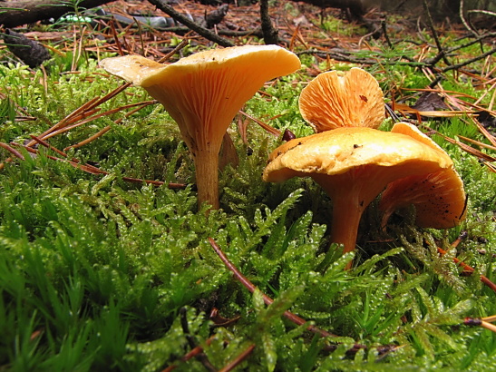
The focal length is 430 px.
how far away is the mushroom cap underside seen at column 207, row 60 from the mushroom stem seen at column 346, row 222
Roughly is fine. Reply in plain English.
They're about 6 centimeters apart.
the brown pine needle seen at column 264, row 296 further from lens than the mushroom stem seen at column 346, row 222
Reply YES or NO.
NO
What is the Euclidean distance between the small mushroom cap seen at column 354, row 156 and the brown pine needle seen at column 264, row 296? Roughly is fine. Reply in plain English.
Somewhere around 4 centimeters.
